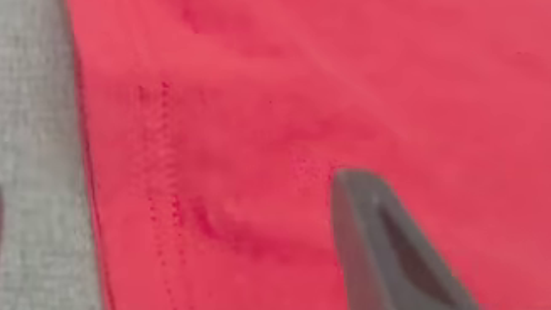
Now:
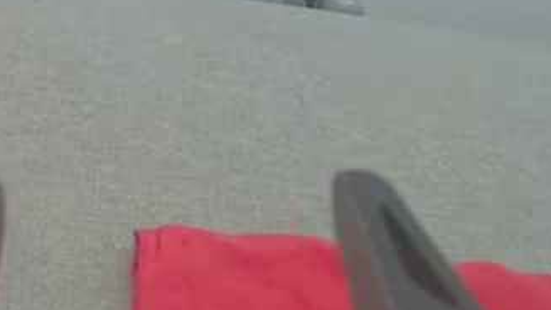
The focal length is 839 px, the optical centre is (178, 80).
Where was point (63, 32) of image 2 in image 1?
out of view
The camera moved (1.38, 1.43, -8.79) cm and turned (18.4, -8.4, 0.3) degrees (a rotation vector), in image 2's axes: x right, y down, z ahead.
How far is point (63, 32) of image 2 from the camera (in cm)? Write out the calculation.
In image 1: out of view, so can't triangulate
Estimated depth ≈ 37.6 cm
